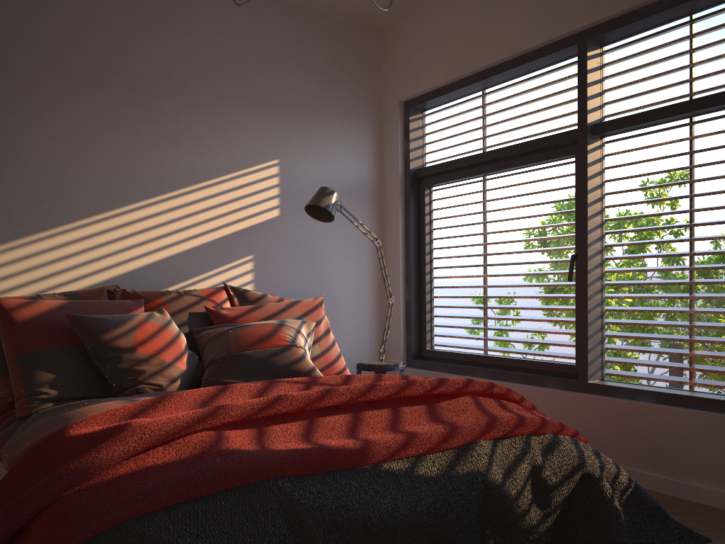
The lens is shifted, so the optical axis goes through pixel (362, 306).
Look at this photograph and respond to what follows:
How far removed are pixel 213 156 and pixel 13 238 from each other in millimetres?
1250

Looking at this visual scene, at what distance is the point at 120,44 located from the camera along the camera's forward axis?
11.8ft

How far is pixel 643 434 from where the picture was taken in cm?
306

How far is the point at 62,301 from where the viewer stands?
9.84ft

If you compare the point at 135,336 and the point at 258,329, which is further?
the point at 258,329

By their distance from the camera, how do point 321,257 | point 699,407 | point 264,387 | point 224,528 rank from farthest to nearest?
point 321,257 → point 699,407 → point 264,387 → point 224,528

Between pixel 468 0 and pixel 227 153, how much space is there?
1802 millimetres

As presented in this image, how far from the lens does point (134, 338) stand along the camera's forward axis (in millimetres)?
2889

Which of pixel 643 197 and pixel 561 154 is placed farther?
pixel 561 154

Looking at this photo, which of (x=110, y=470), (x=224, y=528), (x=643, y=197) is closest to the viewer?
(x=224, y=528)

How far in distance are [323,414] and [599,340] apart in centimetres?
192

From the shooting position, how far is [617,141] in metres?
3.33

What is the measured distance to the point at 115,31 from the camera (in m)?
3.59

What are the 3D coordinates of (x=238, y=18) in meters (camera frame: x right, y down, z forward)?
(-0.79, -1.85, 4.03)

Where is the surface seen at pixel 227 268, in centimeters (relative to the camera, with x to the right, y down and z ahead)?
(-86, -24, 400)

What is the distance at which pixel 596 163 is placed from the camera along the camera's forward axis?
339 centimetres

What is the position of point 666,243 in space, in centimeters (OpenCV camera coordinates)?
(152, -31, 313)

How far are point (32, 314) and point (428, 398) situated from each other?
5.98ft

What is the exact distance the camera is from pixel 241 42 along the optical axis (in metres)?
4.03

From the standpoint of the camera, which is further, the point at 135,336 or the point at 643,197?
the point at 643,197

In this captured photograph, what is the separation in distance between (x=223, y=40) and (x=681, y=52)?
8.65ft

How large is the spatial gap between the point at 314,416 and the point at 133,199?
218 centimetres

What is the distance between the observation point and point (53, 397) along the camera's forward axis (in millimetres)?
2686
